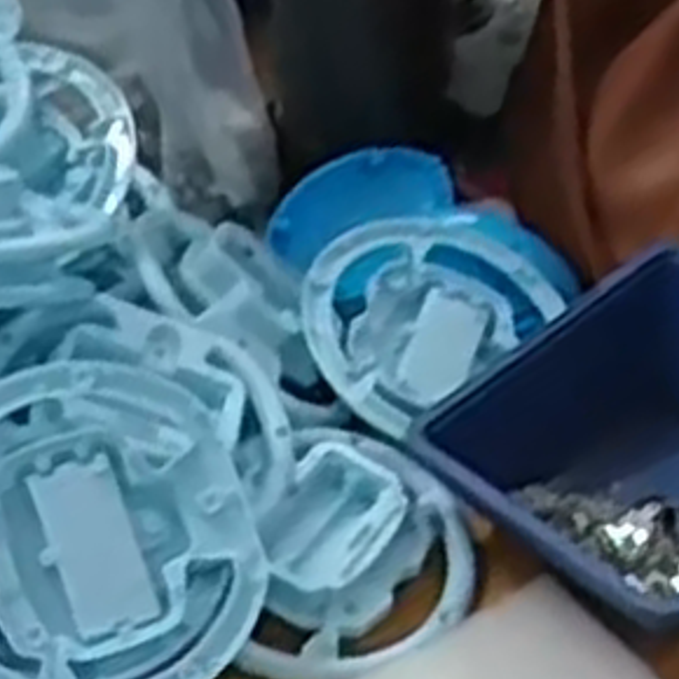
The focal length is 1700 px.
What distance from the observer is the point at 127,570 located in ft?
1.668

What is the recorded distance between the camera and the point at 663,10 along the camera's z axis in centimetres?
63.4

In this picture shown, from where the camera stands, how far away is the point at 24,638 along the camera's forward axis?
49.5 cm

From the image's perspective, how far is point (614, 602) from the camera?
52.0cm

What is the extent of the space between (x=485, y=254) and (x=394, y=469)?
0.363ft

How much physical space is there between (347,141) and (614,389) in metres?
0.172

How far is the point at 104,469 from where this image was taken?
0.513m

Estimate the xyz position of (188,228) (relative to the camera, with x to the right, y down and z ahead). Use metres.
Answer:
(-0.055, -0.040, 0.638)

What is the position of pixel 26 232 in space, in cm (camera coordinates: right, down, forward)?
(-9.5, -3.2, 53.5)

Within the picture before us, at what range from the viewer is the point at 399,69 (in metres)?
0.693

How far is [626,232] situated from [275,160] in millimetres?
150

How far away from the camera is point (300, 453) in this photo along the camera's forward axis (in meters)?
0.575

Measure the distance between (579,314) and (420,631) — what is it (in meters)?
0.133

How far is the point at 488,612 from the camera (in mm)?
546

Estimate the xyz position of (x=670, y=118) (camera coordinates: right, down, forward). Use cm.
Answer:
(12.3, -8.2, 63.5)

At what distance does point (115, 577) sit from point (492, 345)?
19.1 cm

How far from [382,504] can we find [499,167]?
21.9 cm

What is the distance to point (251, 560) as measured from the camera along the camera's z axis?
0.508 metres
